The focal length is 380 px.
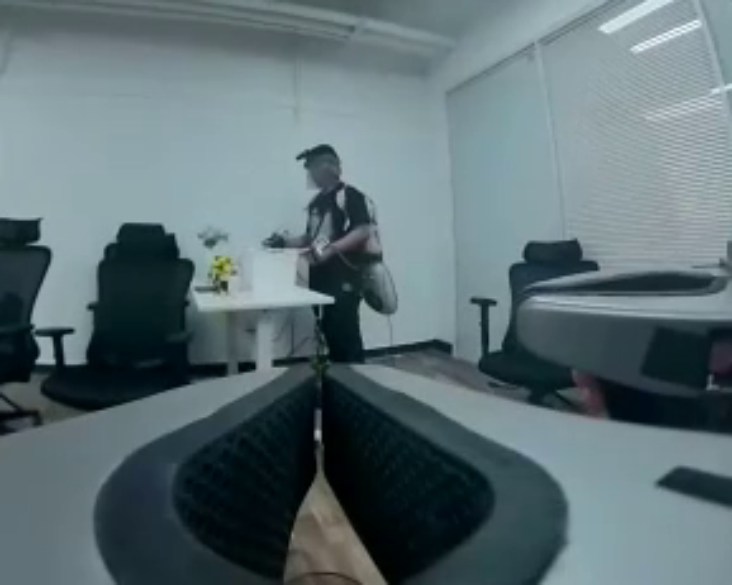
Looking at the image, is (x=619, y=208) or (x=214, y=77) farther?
(x=214, y=77)

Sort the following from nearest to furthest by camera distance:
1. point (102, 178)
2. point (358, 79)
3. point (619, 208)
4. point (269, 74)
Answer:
point (619, 208) → point (102, 178) → point (269, 74) → point (358, 79)

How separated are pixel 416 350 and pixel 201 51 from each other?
3.159 m

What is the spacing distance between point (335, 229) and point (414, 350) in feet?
5.445

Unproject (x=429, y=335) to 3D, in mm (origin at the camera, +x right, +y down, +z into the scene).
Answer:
(561, 390, 3521)

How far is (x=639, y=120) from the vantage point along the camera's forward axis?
1.738m

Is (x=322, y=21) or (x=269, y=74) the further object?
(x=269, y=74)

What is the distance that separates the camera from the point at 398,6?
2902 millimetres

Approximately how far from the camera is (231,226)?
2.744 metres

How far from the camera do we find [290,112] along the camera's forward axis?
9.293 ft

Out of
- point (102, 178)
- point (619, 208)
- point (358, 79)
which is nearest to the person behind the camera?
point (619, 208)

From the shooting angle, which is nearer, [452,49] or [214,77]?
[214,77]

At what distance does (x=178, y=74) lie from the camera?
2.396 m

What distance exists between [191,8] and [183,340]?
2248mm

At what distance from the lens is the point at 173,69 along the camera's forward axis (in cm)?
237.1

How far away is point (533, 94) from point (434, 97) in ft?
4.077

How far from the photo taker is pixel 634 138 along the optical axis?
1797mm

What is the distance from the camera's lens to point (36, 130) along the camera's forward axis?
1986 mm

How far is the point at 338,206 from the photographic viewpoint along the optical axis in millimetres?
2220

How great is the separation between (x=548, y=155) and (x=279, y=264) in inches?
73.38

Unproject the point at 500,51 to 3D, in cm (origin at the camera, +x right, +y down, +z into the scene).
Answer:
(109.6, -177.2, 249.3)

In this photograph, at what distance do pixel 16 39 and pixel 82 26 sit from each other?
554mm

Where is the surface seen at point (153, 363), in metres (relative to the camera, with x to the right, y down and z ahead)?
(-0.903, 0.348, 1.556)
